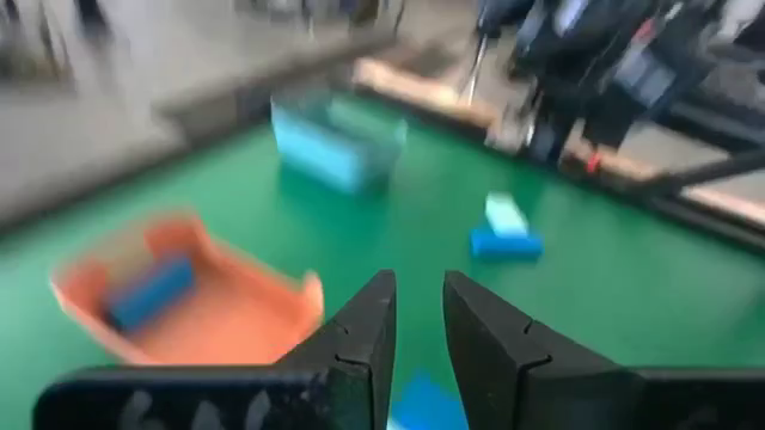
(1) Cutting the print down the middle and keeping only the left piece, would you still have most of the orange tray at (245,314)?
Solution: Yes.
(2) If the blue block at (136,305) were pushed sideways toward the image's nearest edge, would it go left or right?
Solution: Left.
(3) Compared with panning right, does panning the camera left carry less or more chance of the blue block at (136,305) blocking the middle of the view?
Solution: More.
